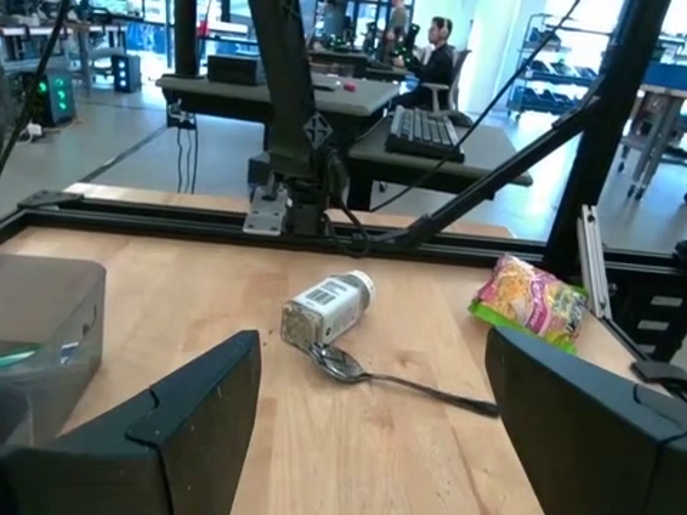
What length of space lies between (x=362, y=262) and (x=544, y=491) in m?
0.531

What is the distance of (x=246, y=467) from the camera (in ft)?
1.017

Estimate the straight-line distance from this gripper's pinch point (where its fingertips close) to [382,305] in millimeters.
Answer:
416

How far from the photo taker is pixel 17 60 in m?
3.939

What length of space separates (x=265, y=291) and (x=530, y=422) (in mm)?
448

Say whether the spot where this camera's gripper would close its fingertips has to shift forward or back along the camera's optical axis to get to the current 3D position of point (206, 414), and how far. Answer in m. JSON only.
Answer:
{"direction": "back", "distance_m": 0.038}

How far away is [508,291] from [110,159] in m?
3.585

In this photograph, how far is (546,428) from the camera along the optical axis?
0.083 metres

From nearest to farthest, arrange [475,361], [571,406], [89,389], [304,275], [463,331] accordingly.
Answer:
[571,406]
[89,389]
[475,361]
[463,331]
[304,275]

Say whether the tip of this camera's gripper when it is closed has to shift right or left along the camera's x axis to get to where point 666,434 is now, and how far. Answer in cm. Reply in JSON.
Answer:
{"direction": "right", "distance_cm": 3.5}

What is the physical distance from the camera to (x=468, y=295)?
0.571m

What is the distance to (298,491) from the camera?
0.299m

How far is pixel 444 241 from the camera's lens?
0.674 metres

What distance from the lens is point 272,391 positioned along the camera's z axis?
0.379m

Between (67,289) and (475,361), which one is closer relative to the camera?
(67,289)

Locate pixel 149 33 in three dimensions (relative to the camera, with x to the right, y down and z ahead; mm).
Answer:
(-2123, -2451, 4982)

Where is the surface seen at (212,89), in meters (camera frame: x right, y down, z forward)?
(-0.268, -0.343, 0.936)

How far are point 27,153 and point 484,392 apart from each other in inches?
154.42

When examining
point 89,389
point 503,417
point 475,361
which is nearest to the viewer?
point 503,417

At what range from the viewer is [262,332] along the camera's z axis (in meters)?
0.449

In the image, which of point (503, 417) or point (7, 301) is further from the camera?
point (7, 301)

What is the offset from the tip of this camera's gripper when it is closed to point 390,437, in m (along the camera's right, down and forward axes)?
(0.029, 0.116, 0.242)

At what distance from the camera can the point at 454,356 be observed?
17.89 inches

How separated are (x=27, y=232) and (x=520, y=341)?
642mm

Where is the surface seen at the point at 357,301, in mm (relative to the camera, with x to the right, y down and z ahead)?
(13, 44, 464)

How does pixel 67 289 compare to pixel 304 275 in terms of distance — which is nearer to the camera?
pixel 67 289

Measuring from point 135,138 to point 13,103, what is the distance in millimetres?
1014
